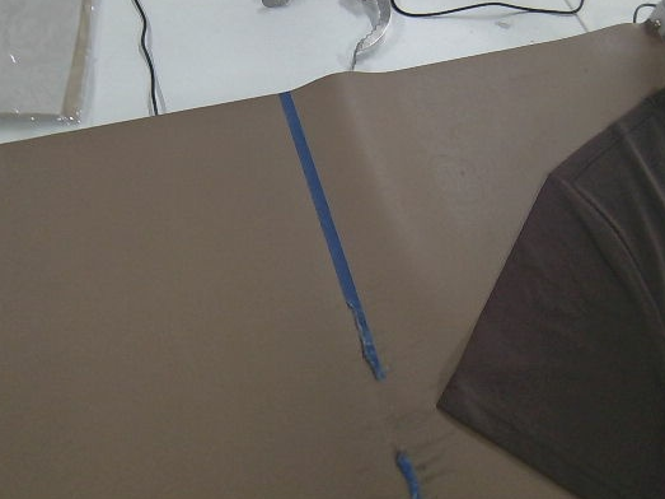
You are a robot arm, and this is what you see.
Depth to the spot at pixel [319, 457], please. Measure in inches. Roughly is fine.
15
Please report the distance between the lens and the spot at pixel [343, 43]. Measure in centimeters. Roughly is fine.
68
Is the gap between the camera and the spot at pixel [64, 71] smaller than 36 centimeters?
Nope.
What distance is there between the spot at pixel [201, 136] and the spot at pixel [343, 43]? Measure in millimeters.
276
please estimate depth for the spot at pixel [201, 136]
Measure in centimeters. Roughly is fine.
48
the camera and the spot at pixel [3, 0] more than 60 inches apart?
Nope.
